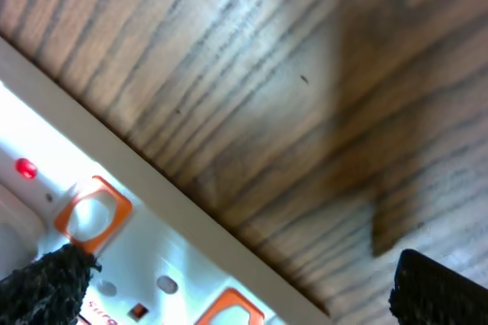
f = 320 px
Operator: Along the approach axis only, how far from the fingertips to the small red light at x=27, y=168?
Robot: about 0.3 in
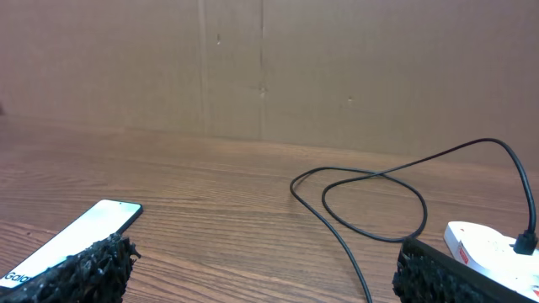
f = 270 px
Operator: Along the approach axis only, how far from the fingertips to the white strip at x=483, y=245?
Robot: about 5.8 in
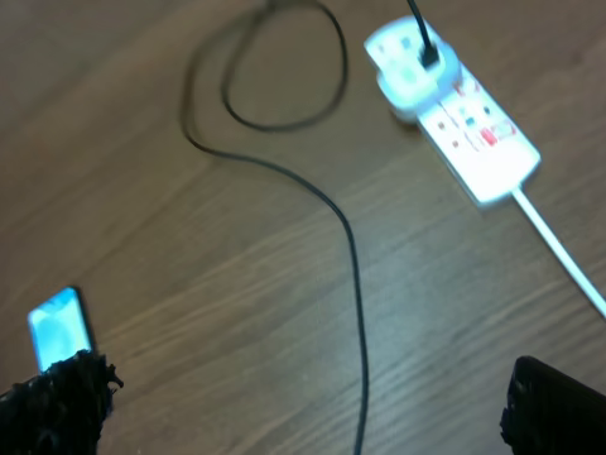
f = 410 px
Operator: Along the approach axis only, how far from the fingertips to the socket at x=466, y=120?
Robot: about 11.8 in
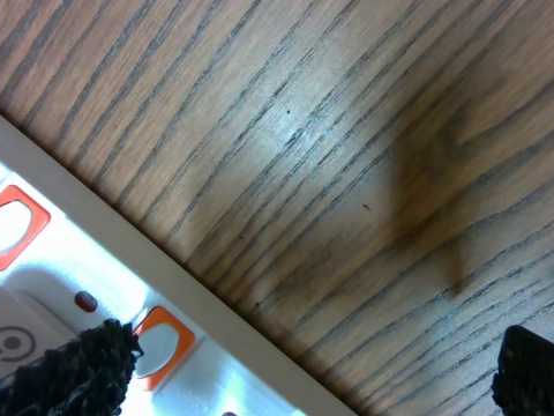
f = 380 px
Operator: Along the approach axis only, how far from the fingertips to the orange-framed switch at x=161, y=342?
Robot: about 0.4 in
